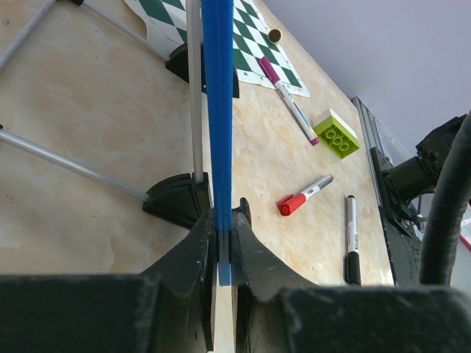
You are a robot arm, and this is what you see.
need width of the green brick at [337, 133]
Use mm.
around 41 mm

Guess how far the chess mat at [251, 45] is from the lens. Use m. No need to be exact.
around 0.46 m

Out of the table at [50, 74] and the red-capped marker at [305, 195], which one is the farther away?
the red-capped marker

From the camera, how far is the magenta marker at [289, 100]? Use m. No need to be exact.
around 0.44 m

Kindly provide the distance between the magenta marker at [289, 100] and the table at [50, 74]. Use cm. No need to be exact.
around 31 cm

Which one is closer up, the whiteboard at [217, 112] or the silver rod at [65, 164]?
the whiteboard

